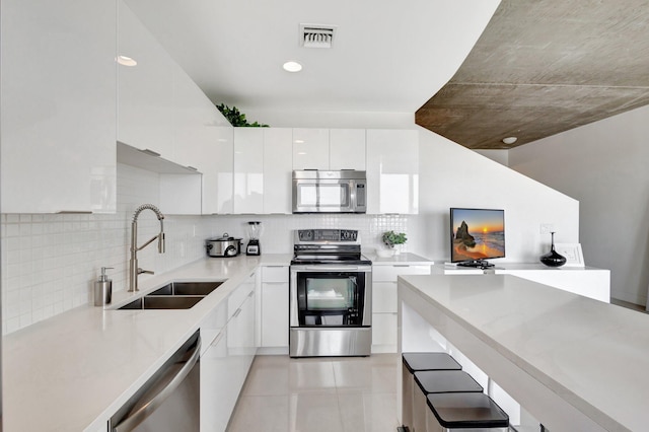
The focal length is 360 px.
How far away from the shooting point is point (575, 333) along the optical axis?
122cm

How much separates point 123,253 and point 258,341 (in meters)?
1.50

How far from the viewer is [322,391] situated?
2637mm

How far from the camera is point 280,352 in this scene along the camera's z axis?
10.8ft

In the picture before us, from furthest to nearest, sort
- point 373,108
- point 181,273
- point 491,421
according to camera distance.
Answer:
point 373,108, point 181,273, point 491,421

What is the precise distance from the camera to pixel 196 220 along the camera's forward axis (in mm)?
3408

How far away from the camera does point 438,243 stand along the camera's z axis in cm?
401

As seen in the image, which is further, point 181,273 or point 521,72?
point 521,72

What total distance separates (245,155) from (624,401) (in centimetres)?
320

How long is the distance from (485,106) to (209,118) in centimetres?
331

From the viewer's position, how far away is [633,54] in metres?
3.01

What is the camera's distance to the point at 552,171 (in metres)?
6.07

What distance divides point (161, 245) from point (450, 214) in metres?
2.70

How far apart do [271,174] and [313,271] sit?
1043 mm

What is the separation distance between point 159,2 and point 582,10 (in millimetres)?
2671

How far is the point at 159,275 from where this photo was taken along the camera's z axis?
2.53 meters

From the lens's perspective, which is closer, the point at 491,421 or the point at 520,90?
the point at 491,421

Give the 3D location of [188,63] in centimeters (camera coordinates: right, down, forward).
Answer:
(-103, -116, 271)

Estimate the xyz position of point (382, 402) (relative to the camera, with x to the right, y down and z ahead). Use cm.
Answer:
(41, 130, 250)

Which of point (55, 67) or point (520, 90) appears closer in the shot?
point (55, 67)

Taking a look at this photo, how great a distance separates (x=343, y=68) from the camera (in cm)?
280

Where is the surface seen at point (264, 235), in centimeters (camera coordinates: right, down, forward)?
(-65, 21, 385)

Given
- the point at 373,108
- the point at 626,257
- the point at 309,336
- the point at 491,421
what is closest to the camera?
the point at 491,421
